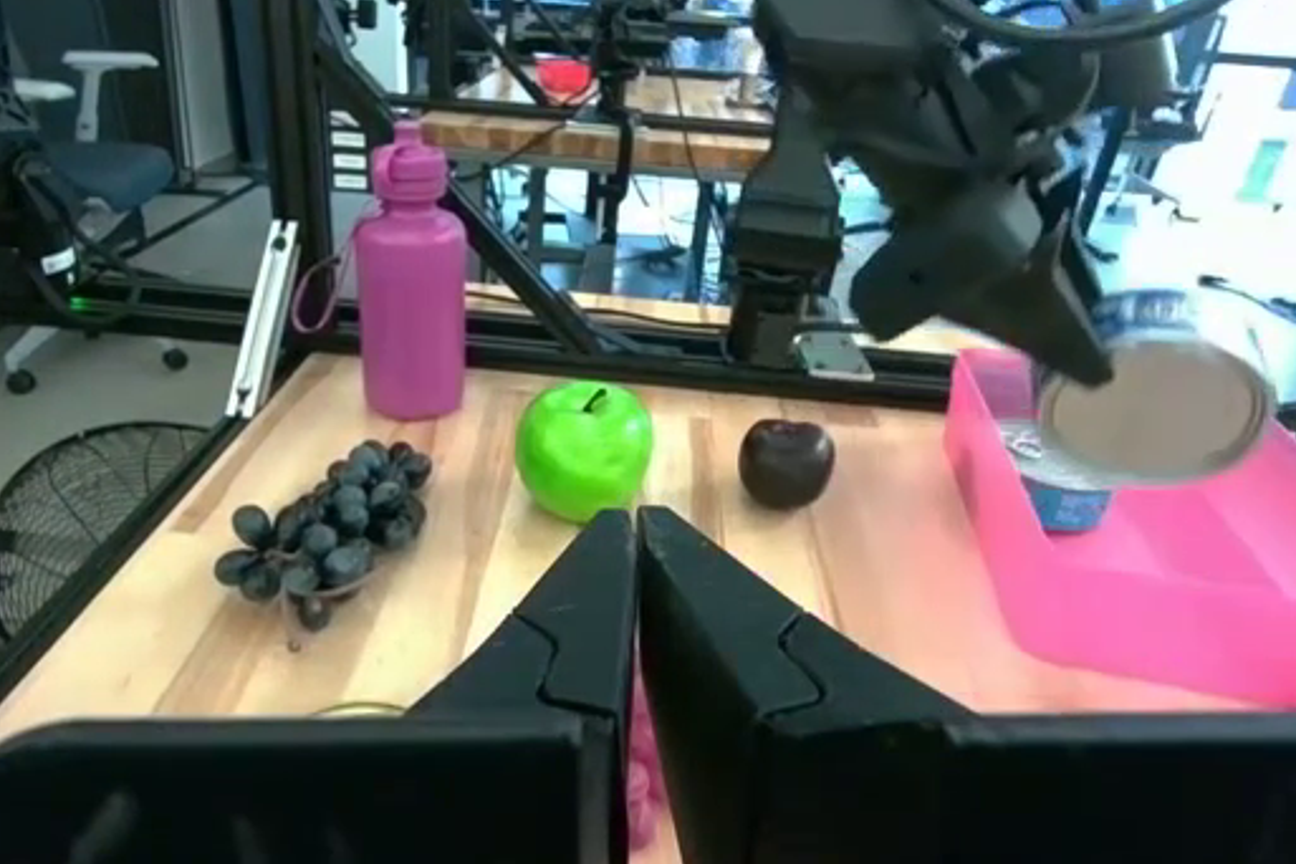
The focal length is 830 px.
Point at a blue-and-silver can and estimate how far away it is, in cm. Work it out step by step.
Position in the image: (1163, 428)
Edge pixels: (1154, 291), (1154, 483)
Span in pixels = 483 - 291 = 192 px
Real span ≈ 7.9 cm
Distance from the camera = focal length · real span / span in pixels = 830 · 7.9 / 192 = 34.2 cm
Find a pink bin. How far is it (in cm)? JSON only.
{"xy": [1213, 597], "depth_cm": 36.6}
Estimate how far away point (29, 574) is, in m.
1.116
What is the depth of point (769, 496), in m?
0.497
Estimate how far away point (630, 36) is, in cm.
153.4
